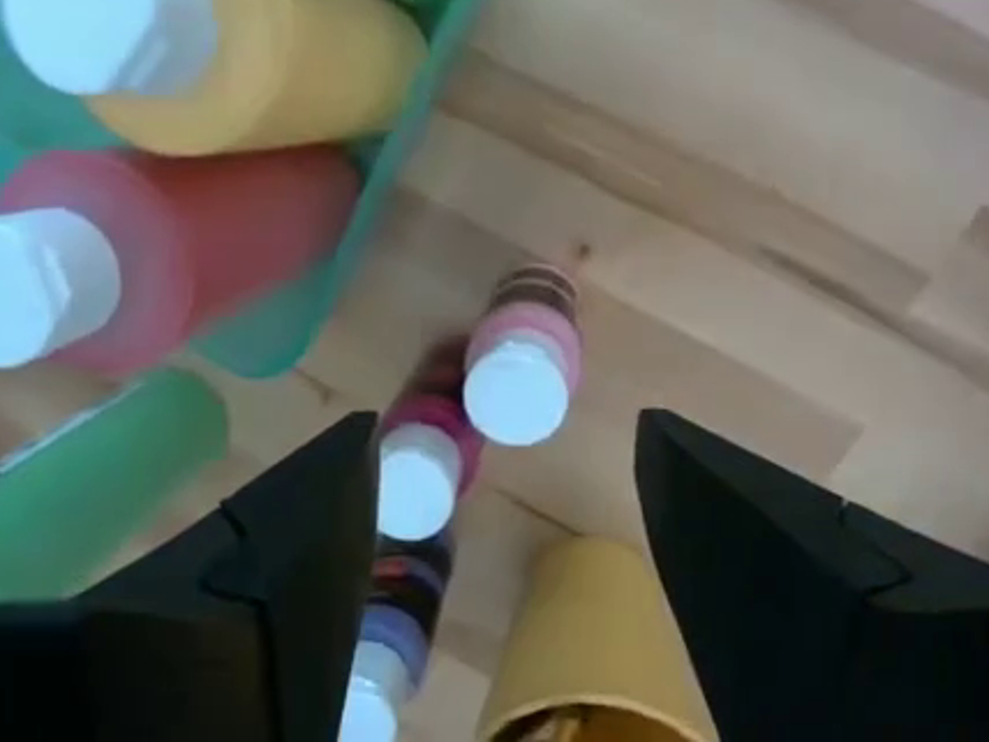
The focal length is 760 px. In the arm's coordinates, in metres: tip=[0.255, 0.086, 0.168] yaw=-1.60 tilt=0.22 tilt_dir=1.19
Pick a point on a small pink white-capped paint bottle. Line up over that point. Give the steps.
Small pink white-capped paint bottle: at (521, 375)
Spot straight below the gripper: (582, 238)
Offset right in the image ≈ -0.009 m
Offset up in the image ≈ -0.017 m
Image right, in the arm's axes = (cos(yaw), sin(yaw)) = (cos(-1.60), sin(-1.60)) = (-0.029, -1.000)
Image up, in the arm's axes = (-sin(yaw), cos(yaw)) = (1.000, -0.029)
Move = offset right * image right + offset up * image up = -0.009 * (-0.029, -1.000) + (-0.017) * (1.000, -0.029) = (-0.017, 0.009) m
Target = tip + move = (0.255, 0.086) + (-0.017, 0.009) = (0.238, 0.095) m
Length of the move = sqrt((-0.017)^2 + 0.009^2) = 0.019 m
Already lined up (within 0.02 m)? 0.019 < 0.02, so yes
